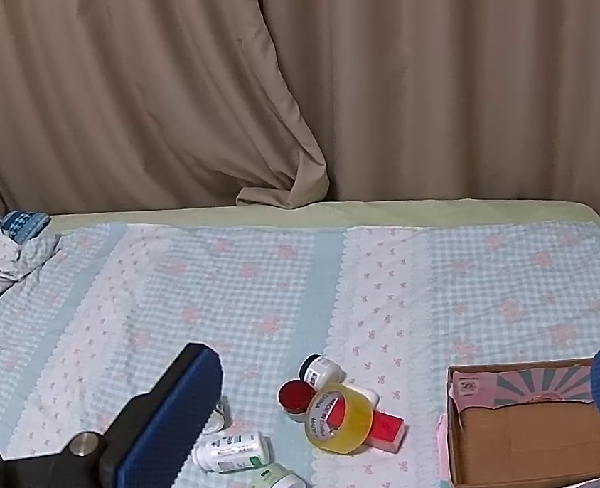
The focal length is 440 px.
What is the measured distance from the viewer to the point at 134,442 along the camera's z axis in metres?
0.079

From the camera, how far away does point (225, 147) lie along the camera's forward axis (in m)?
1.046

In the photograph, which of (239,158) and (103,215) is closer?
(239,158)

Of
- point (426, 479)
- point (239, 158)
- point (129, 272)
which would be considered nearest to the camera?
point (426, 479)

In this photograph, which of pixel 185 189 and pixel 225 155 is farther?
pixel 185 189

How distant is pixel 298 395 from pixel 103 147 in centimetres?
88.4

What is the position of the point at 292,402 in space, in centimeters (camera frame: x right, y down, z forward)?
(-1.9, 23.0, 61.2)

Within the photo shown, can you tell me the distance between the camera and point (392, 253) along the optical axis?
85.5 cm

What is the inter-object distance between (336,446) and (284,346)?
0.742 ft

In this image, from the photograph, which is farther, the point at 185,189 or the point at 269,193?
the point at 185,189

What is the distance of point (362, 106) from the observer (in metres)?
0.927

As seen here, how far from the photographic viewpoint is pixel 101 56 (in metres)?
0.963

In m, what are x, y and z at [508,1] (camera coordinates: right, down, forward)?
(0.405, -0.505, 0.721)

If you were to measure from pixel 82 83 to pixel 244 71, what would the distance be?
0.490 m

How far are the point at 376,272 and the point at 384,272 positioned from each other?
0.016 metres

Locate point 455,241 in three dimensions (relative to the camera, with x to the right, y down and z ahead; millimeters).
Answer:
(312, -4, 840)

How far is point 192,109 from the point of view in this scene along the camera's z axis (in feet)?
3.277

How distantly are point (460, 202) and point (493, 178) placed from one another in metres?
0.129

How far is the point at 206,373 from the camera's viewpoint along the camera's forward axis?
109mm

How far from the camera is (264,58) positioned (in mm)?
835

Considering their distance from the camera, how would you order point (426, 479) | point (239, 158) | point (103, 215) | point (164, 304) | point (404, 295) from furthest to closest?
point (103, 215), point (239, 158), point (164, 304), point (404, 295), point (426, 479)

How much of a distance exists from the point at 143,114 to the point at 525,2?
37.99 inches

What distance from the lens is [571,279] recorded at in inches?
27.08
